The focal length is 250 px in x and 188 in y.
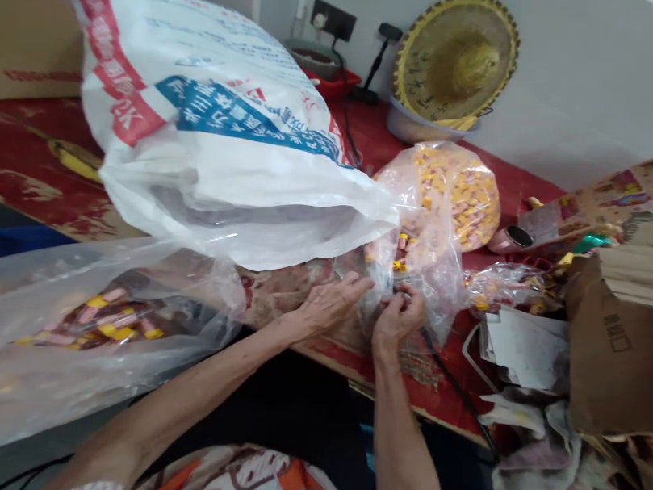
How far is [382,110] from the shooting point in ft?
3.19

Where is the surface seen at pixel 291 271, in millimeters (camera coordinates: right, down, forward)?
(-64, 65, 472)

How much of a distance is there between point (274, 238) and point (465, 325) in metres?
0.45

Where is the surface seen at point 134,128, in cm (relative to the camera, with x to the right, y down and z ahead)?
(-25.3, -20.4, 33.8)

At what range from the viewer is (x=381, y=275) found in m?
0.49

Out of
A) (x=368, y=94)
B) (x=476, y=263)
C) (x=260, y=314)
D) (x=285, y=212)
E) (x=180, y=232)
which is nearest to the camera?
(x=180, y=232)

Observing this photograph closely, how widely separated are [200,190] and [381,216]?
0.31m

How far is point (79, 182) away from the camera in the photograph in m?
0.47

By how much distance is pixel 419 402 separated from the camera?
40.5 cm

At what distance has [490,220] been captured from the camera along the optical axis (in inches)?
24.32

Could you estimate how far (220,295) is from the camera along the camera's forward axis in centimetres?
38.9

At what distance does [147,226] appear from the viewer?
380mm

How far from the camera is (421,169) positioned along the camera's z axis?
64.1cm

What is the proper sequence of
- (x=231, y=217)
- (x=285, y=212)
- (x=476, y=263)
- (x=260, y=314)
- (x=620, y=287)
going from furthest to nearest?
(x=476, y=263) → (x=285, y=212) → (x=231, y=217) → (x=260, y=314) → (x=620, y=287)

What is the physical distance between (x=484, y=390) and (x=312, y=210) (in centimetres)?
54.9

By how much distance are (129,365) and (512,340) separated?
61.0cm

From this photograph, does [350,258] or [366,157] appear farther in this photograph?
[366,157]

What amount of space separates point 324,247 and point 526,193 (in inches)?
35.17

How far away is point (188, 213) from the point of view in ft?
1.43

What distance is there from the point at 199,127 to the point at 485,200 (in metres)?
0.64

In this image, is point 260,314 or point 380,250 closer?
point 260,314

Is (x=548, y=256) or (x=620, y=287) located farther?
(x=548, y=256)

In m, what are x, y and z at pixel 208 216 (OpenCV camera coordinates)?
(-0.210, -0.069, 0.457)
